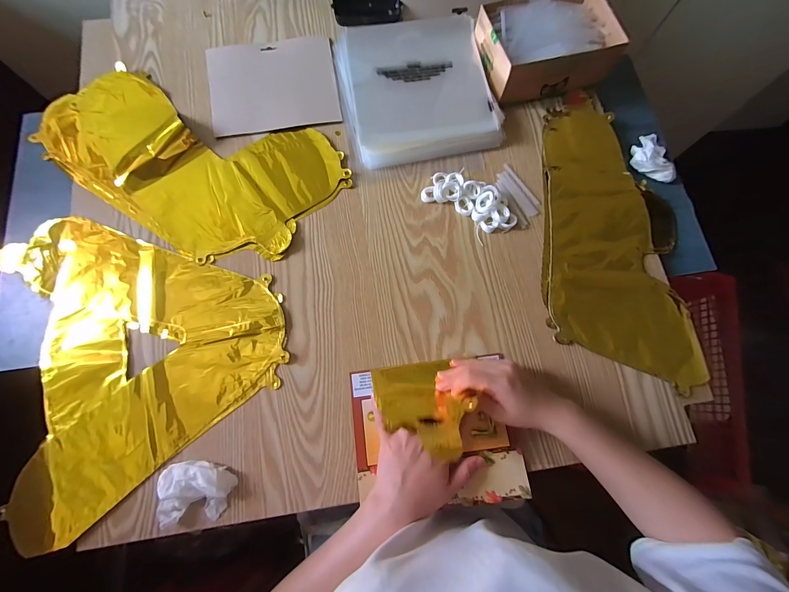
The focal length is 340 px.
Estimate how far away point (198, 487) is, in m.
0.353
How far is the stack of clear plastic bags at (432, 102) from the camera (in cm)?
50.9
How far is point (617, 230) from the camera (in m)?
0.458
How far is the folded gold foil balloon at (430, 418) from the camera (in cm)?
37.0
